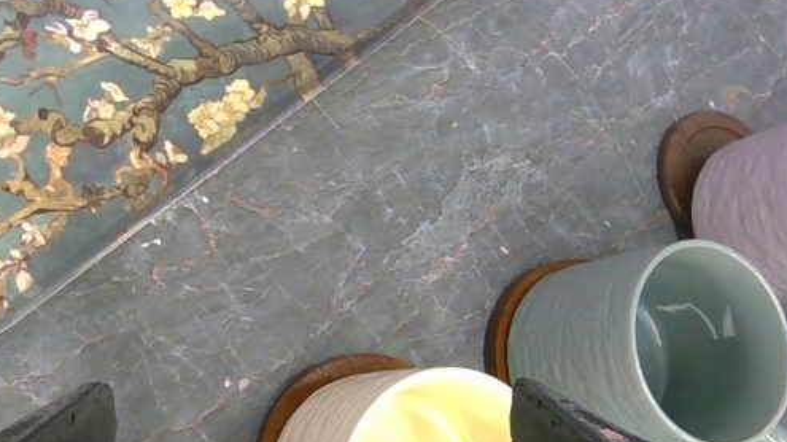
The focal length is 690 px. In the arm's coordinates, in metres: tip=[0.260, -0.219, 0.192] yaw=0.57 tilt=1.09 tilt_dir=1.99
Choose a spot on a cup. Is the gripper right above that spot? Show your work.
Cup: at (692, 341)
Where the gripper would land: (208, 422)
Gap right in the image ≈ 0.231 m
Gap up in the image ≈ 0.038 m
Image right, in the arm's axes = (cos(yaw), sin(yaw)) = (cos(0.57), sin(0.57)) = (0.842, 0.540)
Image up, in the arm's axes = (-sin(yaw), cos(yaw)) = (-0.540, 0.842)
Move = gap right × image right + gap up × image up = 0.231 × (0.842, 0.540) + 0.038 × (-0.540, 0.842) = (0.174, 0.157) m
Goal = tip + move = (0.260, -0.219) + (0.174, 0.157) = (0.434, -0.062) m
Length of the move = √(0.174² + 0.157²) = 0.234 m
Lined up (within 0.02 m)? 0.234 ≥ 0.02, so no
